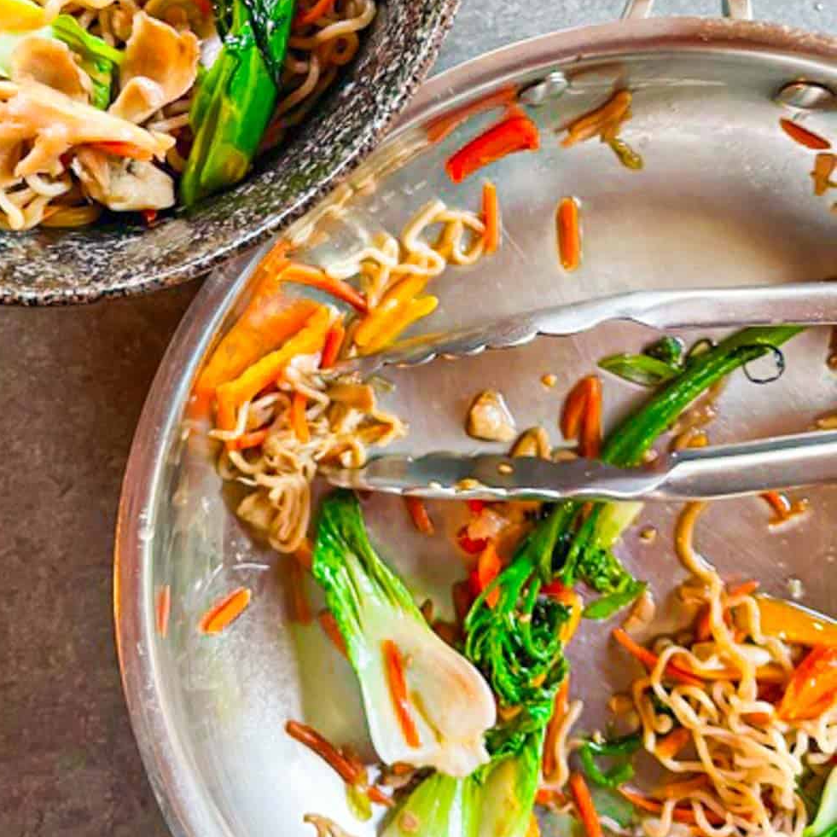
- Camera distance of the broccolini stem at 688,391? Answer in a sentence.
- It's about 60.8 cm away.
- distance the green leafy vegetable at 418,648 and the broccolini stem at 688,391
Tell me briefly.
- Roughly 11.2 cm in a straight line.
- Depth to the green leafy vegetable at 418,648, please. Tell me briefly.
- Roughly 59.2 cm.
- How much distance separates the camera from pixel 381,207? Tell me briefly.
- 59.8 cm, roughly.
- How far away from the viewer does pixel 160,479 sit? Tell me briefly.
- About 56.5 cm.
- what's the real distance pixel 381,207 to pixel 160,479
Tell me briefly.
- 10.4 cm
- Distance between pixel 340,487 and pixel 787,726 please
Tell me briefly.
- Approximately 15.5 cm.
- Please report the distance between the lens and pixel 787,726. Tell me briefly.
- Somewhere near 61.3 cm.
